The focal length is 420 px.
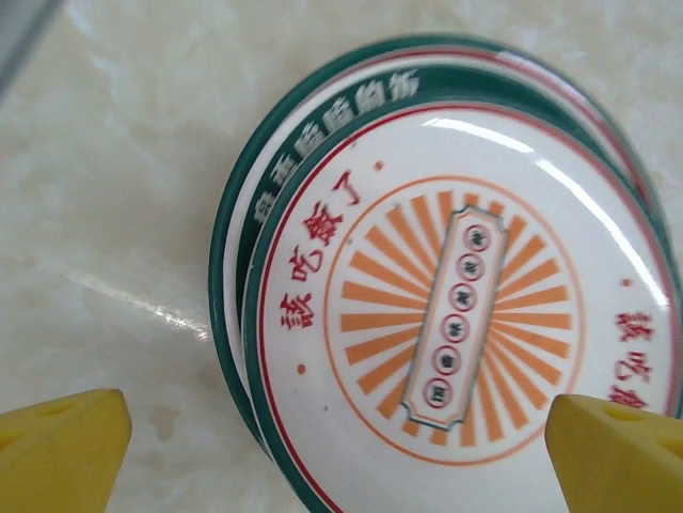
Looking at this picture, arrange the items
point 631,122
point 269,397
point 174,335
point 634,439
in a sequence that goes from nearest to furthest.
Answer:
point 634,439
point 269,397
point 174,335
point 631,122

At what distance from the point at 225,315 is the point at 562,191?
14.4 centimetres

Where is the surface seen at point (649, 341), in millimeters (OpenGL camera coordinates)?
(131, -34, -173)

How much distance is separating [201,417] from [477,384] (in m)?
0.110

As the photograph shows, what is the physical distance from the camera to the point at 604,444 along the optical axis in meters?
0.076

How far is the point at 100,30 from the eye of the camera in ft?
0.558

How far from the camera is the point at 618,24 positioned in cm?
22.9

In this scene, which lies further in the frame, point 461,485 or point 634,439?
point 461,485

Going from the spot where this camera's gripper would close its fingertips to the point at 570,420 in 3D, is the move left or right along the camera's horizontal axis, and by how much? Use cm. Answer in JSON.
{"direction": "right", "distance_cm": 4.8}

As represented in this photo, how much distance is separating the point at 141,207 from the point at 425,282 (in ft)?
0.382

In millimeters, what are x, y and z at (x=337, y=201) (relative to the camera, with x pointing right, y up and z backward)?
(1, 21, -153)

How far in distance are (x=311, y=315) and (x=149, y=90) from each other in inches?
4.55

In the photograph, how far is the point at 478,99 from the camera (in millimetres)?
166

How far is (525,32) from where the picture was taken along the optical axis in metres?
0.215

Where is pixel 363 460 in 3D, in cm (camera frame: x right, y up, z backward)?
(1.0, -6.9, -14.5)

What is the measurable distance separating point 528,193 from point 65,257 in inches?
7.33

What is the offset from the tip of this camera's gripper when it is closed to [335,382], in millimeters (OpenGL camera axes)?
(0, -9, -54)

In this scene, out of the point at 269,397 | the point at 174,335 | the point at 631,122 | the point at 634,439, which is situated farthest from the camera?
the point at 631,122

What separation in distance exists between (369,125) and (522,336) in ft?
0.335

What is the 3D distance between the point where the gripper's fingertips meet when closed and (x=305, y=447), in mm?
52

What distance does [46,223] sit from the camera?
0.526ft

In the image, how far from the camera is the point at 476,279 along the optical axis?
16.5 centimetres

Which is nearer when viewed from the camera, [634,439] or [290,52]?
[634,439]

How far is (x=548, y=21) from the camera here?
0.219 meters

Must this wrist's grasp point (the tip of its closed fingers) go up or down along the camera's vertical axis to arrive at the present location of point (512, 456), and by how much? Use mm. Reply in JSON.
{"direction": "down", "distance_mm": 42}

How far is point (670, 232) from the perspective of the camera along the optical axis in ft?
0.740
